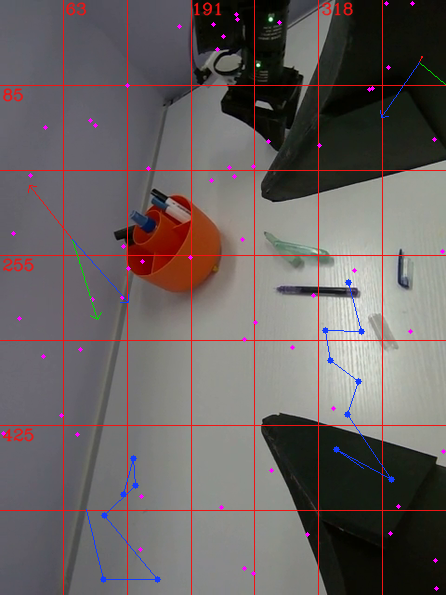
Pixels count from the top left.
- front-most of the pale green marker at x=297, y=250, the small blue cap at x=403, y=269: The small blue cap.
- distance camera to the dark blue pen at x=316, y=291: 47.5 centimeters.
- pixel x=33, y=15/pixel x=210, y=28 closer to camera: Pixel x=210, y=28.
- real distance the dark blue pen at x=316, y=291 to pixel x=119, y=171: 57.7 centimeters.
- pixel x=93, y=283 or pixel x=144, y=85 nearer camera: Pixel x=93, y=283.
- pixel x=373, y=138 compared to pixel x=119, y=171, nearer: Pixel x=373, y=138.
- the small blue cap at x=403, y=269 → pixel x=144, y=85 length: 85.0 centimeters.
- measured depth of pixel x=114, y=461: 57.9 centimeters.
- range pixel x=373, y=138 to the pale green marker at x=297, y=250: 42.9 centimeters.
